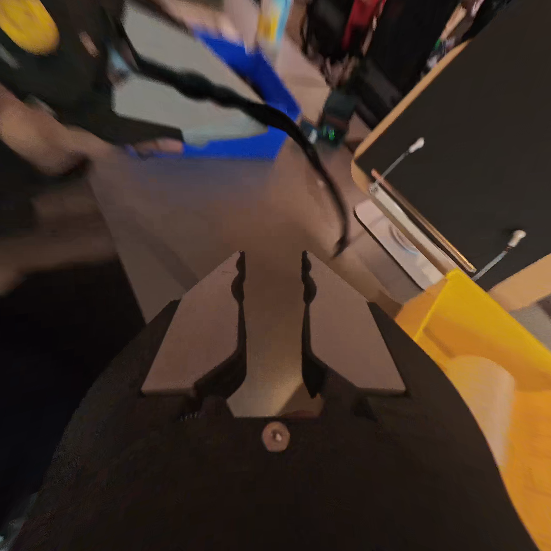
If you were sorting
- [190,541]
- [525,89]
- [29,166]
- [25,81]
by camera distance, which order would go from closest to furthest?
[190,541] < [25,81] < [29,166] < [525,89]

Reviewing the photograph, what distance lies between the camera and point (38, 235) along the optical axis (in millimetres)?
822

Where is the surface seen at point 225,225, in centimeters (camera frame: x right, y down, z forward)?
(-7.7, -7.8, 36.3)

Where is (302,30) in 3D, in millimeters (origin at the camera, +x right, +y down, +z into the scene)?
(252, -2302, 2203)

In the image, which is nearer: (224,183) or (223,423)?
(223,423)

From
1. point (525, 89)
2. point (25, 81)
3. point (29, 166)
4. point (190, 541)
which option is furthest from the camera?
point (525, 89)

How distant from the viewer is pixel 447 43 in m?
1.478

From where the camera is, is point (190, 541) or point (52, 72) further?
point (52, 72)

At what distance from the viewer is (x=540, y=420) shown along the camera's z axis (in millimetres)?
300

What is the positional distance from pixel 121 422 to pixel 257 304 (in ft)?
0.855

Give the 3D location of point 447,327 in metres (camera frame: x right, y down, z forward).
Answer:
(0.268, 0.080, 0.366)

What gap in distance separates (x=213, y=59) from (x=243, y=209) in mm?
235

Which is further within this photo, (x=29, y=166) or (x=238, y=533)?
(x=29, y=166)

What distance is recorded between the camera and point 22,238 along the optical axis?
0.377 m

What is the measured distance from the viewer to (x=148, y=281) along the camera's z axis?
28.1 cm

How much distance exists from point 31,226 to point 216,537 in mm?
492

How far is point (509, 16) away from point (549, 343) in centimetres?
58.1

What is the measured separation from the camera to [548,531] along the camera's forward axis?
8.76 inches

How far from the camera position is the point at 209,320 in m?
0.084

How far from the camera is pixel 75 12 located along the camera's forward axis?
13.5 cm

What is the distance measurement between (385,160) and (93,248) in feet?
1.628

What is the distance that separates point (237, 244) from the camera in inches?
13.87

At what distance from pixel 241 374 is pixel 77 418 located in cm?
4.2
